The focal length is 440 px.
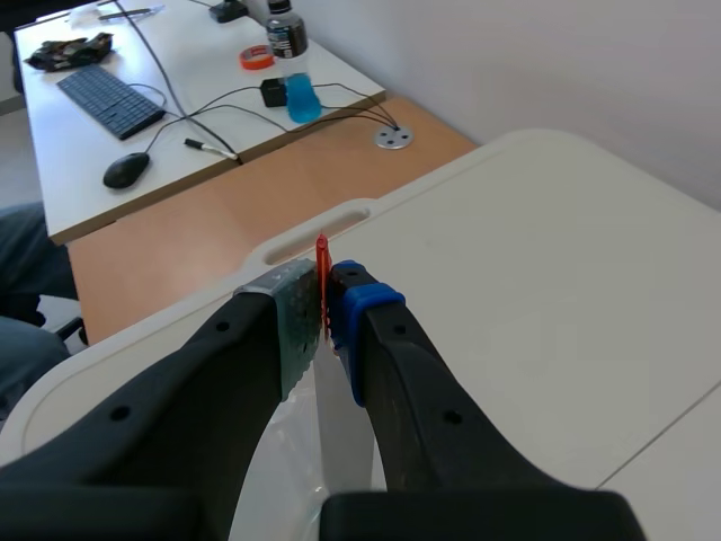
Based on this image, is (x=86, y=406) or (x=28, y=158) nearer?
(x=86, y=406)

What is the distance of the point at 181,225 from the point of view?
74.4 cm

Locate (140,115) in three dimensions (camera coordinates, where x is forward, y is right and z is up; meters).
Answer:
(0.952, -0.495, 0.332)

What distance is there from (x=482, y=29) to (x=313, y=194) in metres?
0.365

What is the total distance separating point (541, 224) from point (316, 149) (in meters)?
0.569

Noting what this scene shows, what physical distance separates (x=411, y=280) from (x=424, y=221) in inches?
2.49

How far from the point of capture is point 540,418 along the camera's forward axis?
0.866ft

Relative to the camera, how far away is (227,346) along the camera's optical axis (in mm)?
82

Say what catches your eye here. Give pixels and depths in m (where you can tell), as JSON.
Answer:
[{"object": "beaker", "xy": [288, 479]}, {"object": "small orange handle", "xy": [322, 271], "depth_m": 0.126}, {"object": "plate", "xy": [341, 434]}]

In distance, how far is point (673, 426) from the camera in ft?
0.826

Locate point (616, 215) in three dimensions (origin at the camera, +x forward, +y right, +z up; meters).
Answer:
(0.358, 0.204, 0.043)

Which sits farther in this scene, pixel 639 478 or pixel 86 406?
pixel 86 406

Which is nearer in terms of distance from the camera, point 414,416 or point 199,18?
point 414,416

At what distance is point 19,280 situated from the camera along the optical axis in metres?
1.067

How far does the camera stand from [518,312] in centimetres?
31.3

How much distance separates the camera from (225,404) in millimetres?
82

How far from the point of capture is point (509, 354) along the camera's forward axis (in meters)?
0.293

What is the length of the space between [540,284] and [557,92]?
392 mm
